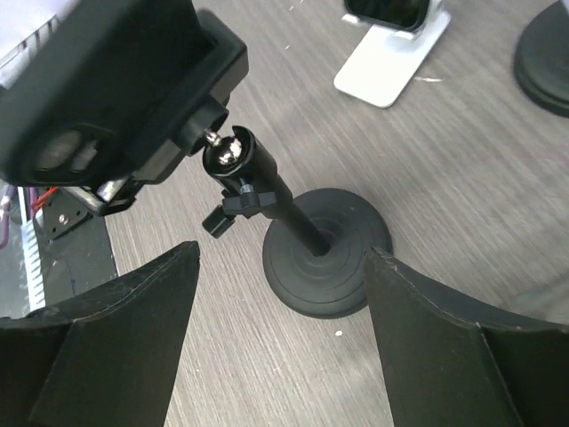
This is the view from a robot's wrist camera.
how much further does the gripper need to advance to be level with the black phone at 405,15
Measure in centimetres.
The remaining forward travel before the fingers are even with the black phone at 405,15 is 20.9 cm.
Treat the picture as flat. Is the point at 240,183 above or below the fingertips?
In the picture, the point at 240,183 is above the fingertips.
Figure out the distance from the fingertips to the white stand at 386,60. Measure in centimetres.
Distance from the claw tips to the white stand at 386,60 is estimated at 26.3 cm.
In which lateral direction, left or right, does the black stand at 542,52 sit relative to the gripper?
Measured against the claw, the black stand at 542,52 lies right.
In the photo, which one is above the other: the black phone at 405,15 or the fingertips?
The black phone at 405,15 appears above the fingertips in the photo.
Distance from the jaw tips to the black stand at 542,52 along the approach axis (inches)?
Only counting the approach direction, the black stand at 542,52 is forward of the fingertip plane by 7.6 in.
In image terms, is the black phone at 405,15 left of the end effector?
no
